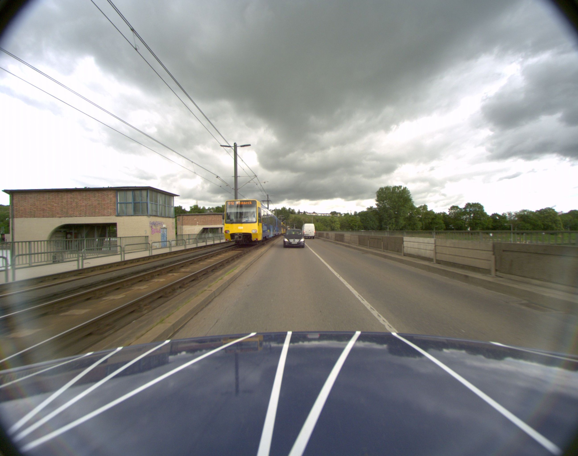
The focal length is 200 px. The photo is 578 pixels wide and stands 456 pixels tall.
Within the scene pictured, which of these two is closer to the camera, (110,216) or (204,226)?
(110,216)

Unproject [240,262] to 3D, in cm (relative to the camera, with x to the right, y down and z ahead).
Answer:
(-242, 157, 988)

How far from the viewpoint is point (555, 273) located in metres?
3.98

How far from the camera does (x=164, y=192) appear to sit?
1901cm

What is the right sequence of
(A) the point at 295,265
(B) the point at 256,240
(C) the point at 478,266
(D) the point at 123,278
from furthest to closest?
(B) the point at 256,240
(A) the point at 295,265
(D) the point at 123,278
(C) the point at 478,266

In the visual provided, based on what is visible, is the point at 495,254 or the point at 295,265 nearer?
the point at 495,254

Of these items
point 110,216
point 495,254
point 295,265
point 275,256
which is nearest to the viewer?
point 495,254

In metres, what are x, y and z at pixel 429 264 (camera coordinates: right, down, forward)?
(5.26, 1.30, 7.66)

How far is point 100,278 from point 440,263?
11.3 metres

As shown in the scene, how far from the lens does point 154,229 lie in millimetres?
18086

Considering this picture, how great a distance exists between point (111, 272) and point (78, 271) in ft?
6.77

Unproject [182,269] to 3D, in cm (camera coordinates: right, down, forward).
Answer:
(-428, 154, 804)

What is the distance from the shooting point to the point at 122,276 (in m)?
6.23

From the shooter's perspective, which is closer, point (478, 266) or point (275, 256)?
point (478, 266)

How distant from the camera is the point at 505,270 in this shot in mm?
4897

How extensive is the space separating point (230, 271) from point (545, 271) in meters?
8.00

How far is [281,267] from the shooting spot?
8678 mm

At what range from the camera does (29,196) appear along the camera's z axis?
17535mm

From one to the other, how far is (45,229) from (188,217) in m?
27.4

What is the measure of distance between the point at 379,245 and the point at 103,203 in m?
22.3

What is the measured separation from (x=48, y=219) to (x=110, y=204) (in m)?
5.52

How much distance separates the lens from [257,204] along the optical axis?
1484cm

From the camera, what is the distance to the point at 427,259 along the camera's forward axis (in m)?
7.77
